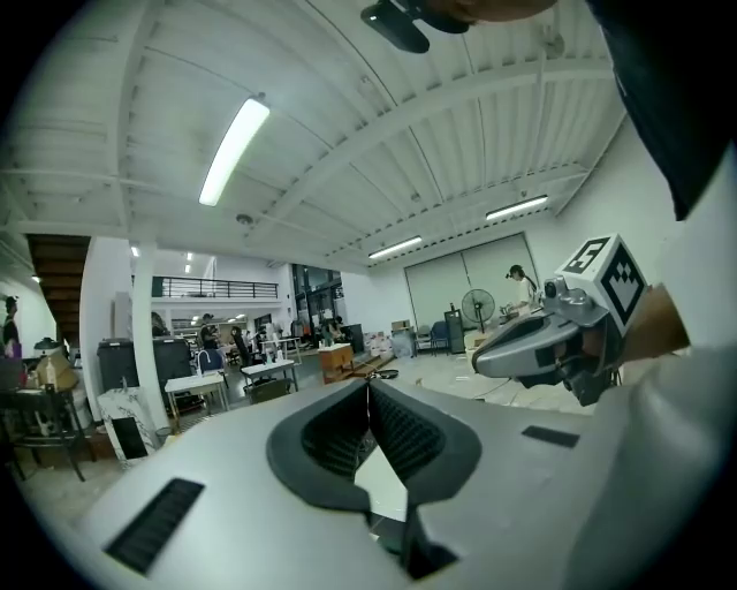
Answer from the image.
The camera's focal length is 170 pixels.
camera range to the spot at pixel x=422, y=199: 2.5 m
nearer of the spot at pixel x=295, y=207 and the spot at pixel x=332, y=225: The spot at pixel x=295, y=207
depth reading for the spot at pixel x=495, y=322: 3.8 m
the spot at pixel x=487, y=159 distance from lens: 1.7 m
farther from camera (the spot at pixel x=456, y=386 vs the spot at pixel x=437, y=317): The spot at pixel x=437, y=317
direct distance the spot at pixel x=332, y=225–the spot at pixel x=495, y=322: 4.4 m
